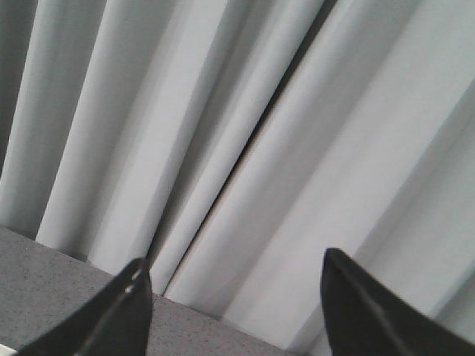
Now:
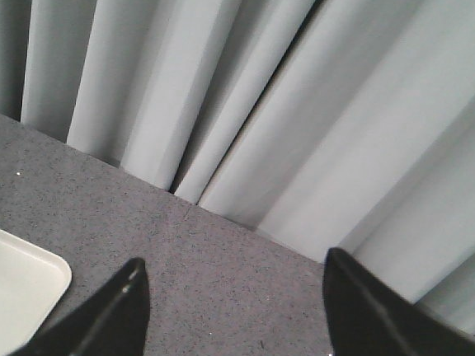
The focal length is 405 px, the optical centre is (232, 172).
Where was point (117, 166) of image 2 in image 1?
[84, 261]
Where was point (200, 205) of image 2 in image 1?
[166, 296]
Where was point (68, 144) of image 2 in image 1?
[37, 241]
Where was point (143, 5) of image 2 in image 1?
[115, 116]
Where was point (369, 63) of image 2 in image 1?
[311, 161]
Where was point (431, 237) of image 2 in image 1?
hidden
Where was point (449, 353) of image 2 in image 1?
on the gripper
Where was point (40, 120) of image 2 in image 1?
[12, 218]
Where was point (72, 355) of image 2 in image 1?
on the gripper
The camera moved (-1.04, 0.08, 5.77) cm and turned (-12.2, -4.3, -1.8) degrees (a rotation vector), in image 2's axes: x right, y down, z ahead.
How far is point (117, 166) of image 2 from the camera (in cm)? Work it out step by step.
In image 1: (84, 261)
Lens distortion: small
With the camera's turn undone = (84, 261) rotated by (12.2, 4.3, 1.8) degrees = (119, 168)
Disparity in x = 119 − 117 = 2 px, too small to triangulate
Depth by eye ≈ 69.2 cm
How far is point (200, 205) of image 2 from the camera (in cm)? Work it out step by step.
In image 1: (166, 296)
Lens distortion: small
With the camera's turn undone = (166, 296) rotated by (12.2, 4.3, 1.8) degrees = (197, 204)
Disparity in x = 197 − 200 = -3 px, too small to triangulate
Depth by eye ≈ 68.4 cm
